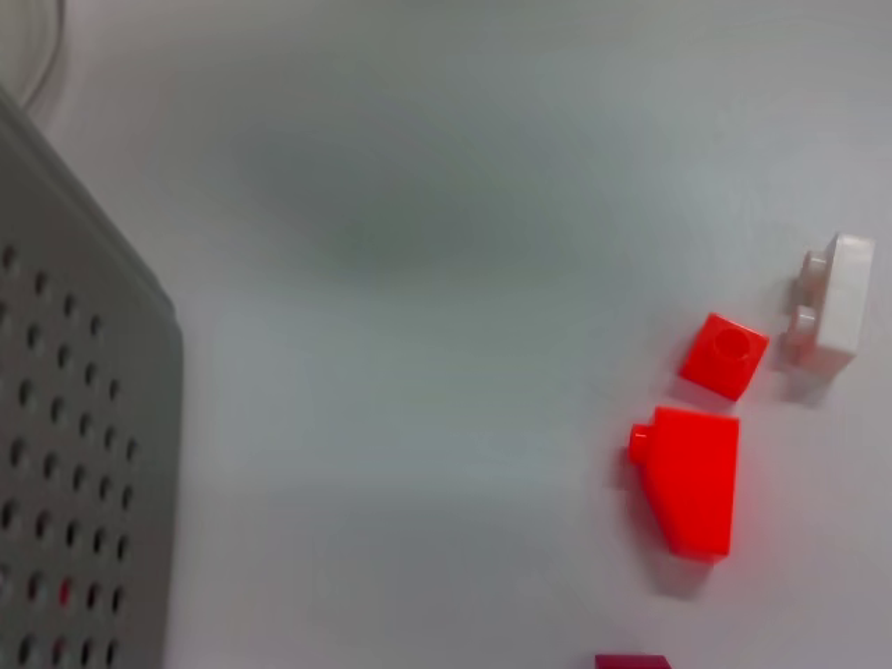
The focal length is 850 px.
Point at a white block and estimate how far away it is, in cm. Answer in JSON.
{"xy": [836, 308], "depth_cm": 20.2}
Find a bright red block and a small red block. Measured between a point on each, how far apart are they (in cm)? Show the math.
Bright red block: at (693, 481), depth ≈ 19.3 cm
Small red block: at (725, 356), depth ≈ 20.6 cm
Gap across the image ≈ 3.1 cm
Depth gap = 20.6 − 19.3 = 1.3 cm
Distance = √(gap across the image² + depth gap²) = √(3.1² + 1.3²) = 3.4 cm
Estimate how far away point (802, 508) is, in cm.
20.1
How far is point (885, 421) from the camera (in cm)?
20.5
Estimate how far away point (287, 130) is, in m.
0.248
